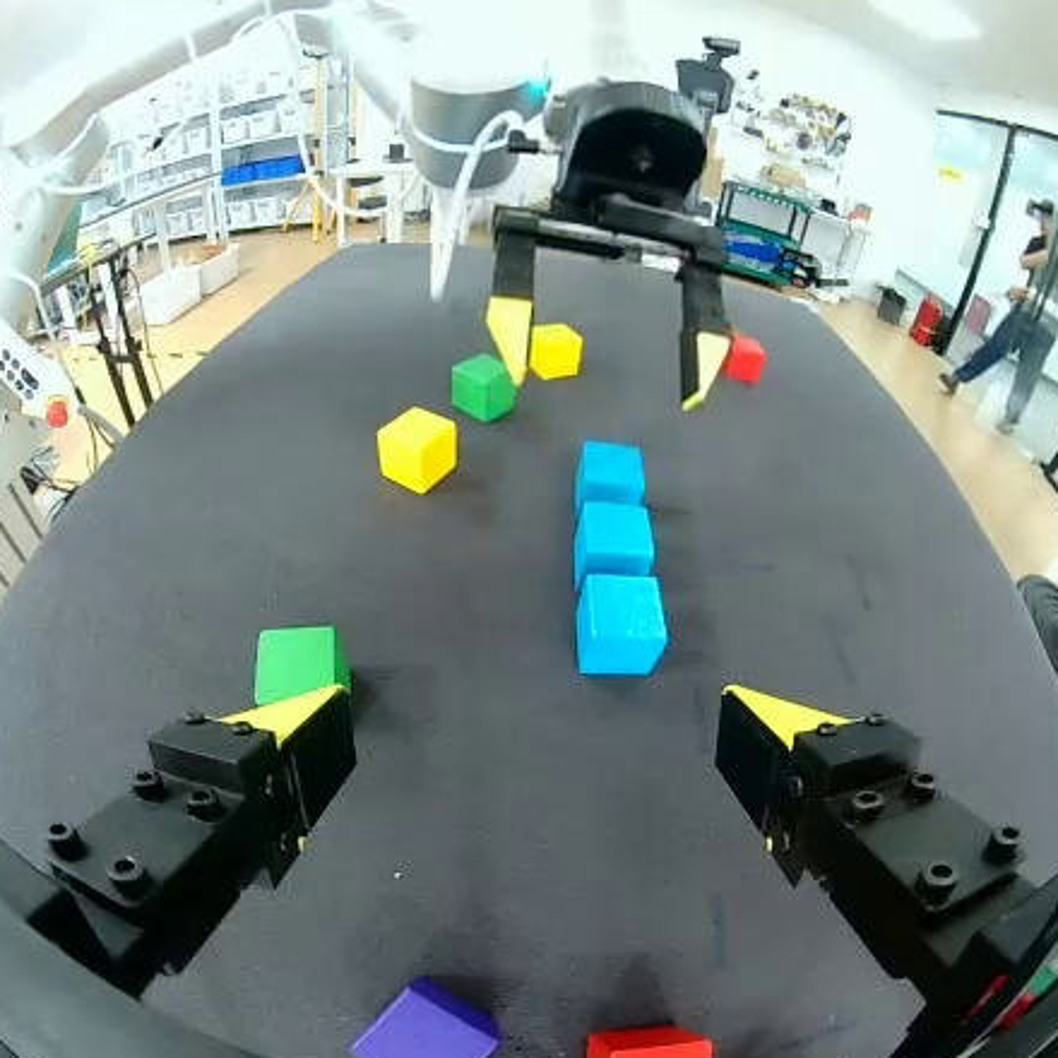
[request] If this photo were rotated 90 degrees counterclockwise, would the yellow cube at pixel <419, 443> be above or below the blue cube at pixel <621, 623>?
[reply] Below
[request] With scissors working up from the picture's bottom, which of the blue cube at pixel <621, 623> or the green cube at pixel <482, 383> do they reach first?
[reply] The blue cube
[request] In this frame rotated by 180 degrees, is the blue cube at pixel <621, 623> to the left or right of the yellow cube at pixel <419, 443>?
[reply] Left
